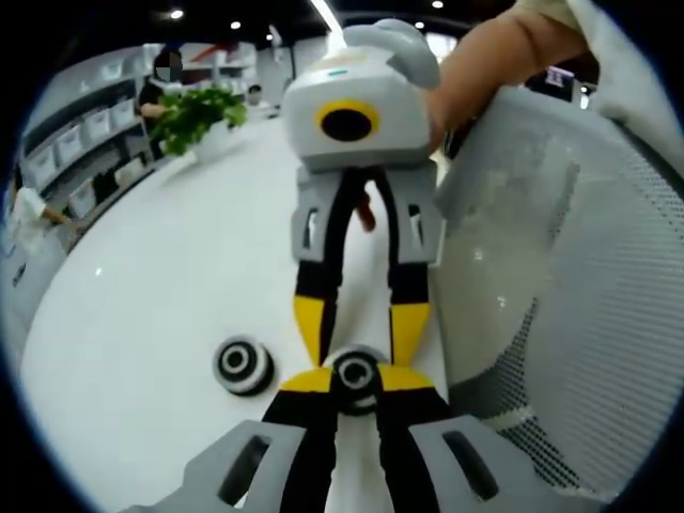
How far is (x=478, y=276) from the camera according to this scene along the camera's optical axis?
0.188 metres

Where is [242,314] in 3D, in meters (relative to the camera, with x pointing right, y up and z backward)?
(-0.092, -0.044, -0.176)

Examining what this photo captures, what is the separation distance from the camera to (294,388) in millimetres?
81

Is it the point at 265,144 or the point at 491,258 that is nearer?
the point at 491,258

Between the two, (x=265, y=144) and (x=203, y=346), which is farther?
(x=265, y=144)

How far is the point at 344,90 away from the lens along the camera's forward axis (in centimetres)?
7.3

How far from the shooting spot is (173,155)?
53.0cm

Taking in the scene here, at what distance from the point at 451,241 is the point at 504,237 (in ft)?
0.238

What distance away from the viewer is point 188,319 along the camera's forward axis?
17.2 centimetres

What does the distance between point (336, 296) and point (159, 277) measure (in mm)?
246

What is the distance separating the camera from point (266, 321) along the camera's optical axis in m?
0.171

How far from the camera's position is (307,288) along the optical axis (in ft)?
0.435

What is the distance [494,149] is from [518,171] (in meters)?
0.039

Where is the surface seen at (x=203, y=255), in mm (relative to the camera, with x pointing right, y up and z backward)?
(-180, 9, -238)

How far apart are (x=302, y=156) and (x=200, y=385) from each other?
0.176m

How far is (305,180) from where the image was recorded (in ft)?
0.453
